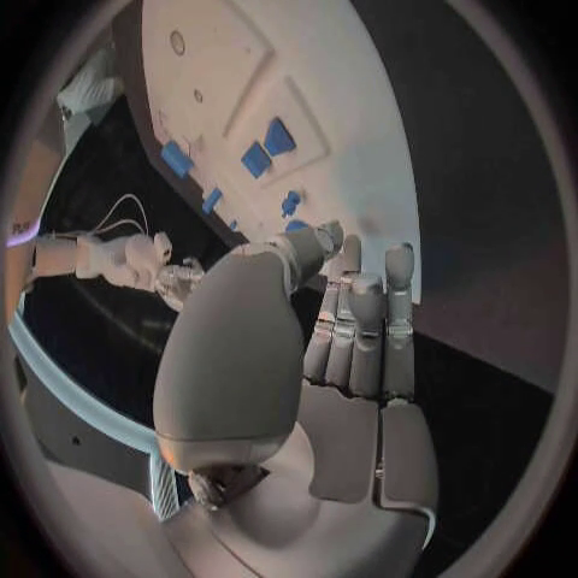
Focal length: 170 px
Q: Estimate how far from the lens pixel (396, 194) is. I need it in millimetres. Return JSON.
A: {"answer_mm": 98}
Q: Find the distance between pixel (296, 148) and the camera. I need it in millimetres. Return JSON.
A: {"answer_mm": 112}
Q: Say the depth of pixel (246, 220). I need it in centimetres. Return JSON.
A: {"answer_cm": 31.6}
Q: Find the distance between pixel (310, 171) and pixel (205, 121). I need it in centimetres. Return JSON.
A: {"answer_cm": 14.0}
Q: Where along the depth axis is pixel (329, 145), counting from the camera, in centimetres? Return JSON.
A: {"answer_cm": 10.2}
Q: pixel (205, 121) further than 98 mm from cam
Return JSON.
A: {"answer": true}
